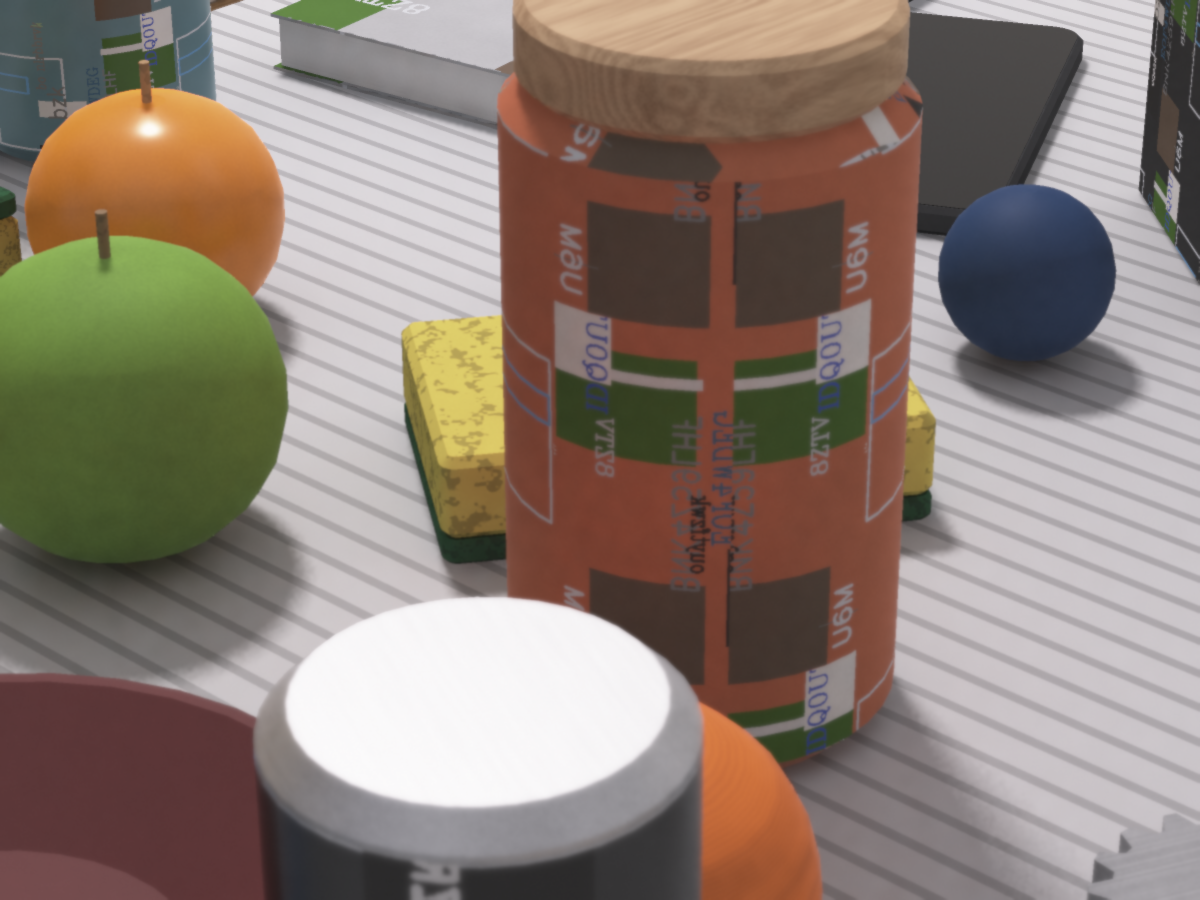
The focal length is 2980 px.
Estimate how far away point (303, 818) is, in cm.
33.6
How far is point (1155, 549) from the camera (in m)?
0.648
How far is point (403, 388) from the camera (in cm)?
69.5
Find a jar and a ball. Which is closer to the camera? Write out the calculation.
Jar: at (714, 340), depth ≈ 52.0 cm
Ball: at (1026, 272), depth ≈ 70.2 cm
Comparison: 52.0 < 70.2
Answer: jar
